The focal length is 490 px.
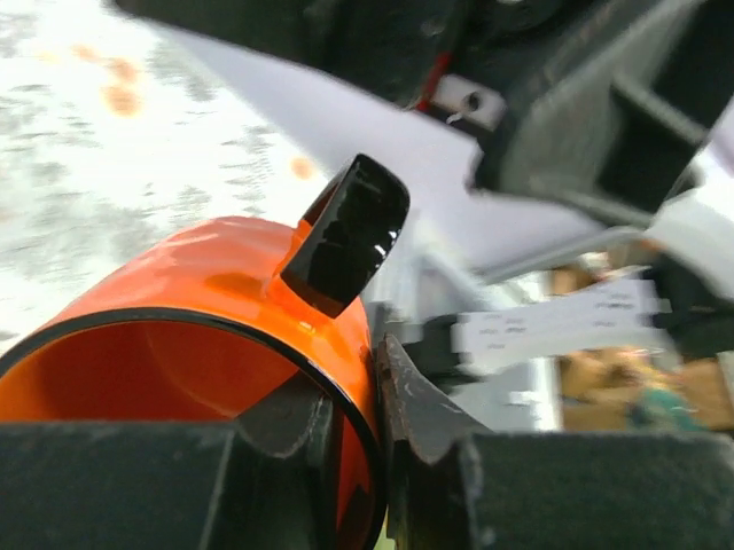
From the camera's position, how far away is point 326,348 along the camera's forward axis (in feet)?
0.329

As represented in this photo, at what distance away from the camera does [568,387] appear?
9.651 feet

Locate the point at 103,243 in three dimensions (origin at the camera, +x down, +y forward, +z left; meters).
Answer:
(-0.028, 0.441, 0.237)

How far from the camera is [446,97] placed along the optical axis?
0.159 meters

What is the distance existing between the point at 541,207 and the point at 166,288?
805 millimetres

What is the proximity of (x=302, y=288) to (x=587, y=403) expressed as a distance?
10.737ft

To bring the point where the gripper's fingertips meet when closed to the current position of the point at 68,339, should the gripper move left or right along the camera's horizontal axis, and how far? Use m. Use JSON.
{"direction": "left", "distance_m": 0.068}

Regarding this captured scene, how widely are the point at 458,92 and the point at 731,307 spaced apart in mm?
366

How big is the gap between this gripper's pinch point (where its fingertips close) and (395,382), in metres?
0.049

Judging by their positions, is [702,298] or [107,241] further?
[107,241]

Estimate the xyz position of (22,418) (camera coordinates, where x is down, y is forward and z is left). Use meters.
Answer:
(0.032, 0.108, 0.076)

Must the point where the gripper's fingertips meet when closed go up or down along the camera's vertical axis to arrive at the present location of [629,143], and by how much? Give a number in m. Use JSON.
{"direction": "up", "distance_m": 0.053}

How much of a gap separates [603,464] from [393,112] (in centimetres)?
70.4

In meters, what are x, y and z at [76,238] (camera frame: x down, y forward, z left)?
(-0.031, 0.424, 0.252)

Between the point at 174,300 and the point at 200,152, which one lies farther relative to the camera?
the point at 200,152

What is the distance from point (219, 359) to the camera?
14.7 cm

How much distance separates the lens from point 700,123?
0.116 meters

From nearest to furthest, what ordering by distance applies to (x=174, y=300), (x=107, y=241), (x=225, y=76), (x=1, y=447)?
(x=1, y=447) < (x=174, y=300) < (x=107, y=241) < (x=225, y=76)

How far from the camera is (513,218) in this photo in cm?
84.9

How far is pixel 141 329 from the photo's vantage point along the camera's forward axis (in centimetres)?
14.2

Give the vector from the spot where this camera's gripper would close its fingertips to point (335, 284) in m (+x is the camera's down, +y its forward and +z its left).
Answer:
(-0.018, -0.044, 0.005)

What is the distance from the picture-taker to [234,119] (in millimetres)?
612

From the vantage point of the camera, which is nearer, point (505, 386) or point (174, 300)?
point (174, 300)

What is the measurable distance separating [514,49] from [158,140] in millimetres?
461

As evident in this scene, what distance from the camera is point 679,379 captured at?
3.248m

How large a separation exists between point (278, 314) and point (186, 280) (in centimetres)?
2.1

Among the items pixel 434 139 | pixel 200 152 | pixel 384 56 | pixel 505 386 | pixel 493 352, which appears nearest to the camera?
pixel 384 56
